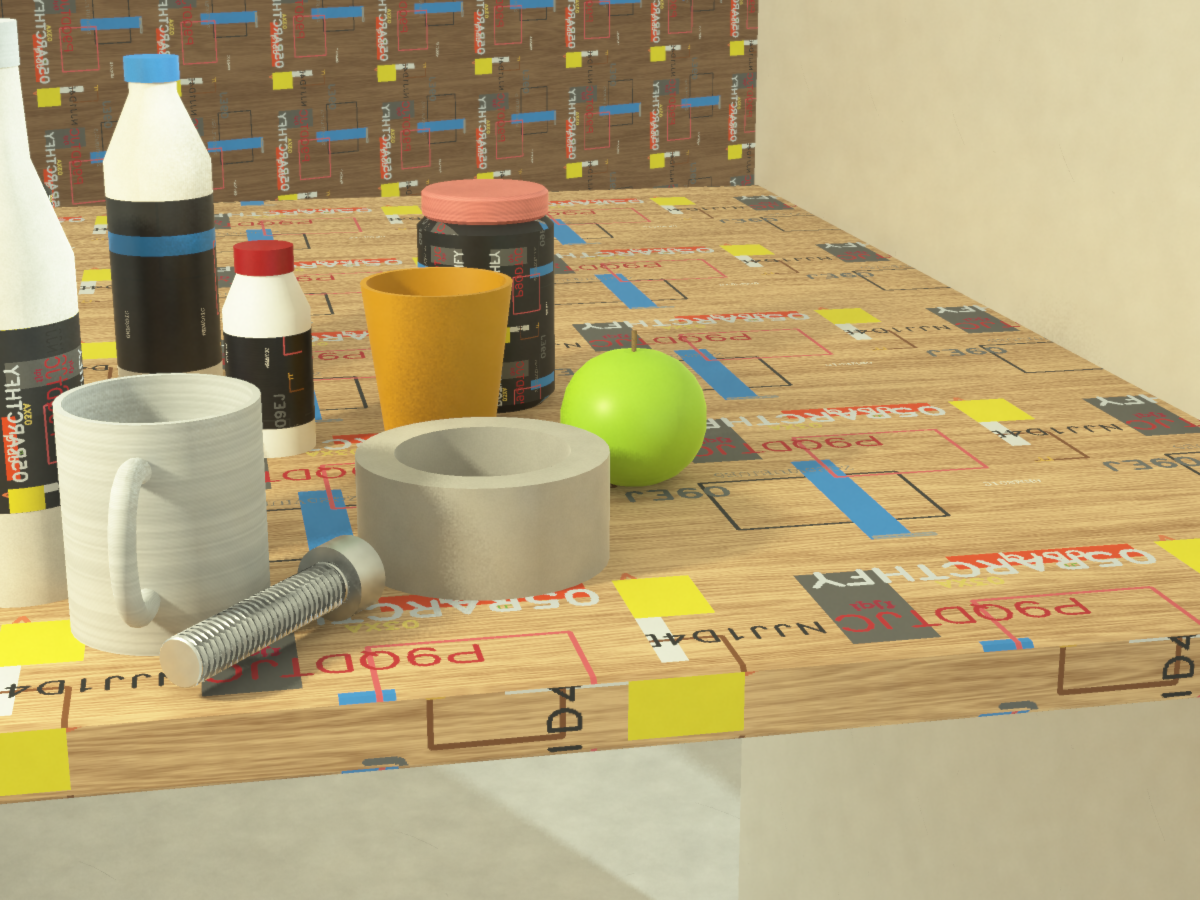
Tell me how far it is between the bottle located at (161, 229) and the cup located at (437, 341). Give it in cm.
21.5 centimetres.

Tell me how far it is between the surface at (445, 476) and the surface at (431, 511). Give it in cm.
1.8 centimetres.

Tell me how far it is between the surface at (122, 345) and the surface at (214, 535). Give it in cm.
40.0 centimetres.

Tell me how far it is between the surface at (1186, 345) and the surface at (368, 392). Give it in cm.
45.9 centimetres.

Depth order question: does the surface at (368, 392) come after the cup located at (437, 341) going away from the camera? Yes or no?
Yes.

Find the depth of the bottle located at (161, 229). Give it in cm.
108.0 centimetres.

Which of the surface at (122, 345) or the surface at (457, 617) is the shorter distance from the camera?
The surface at (457, 617).

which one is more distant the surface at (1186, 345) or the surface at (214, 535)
The surface at (1186, 345).

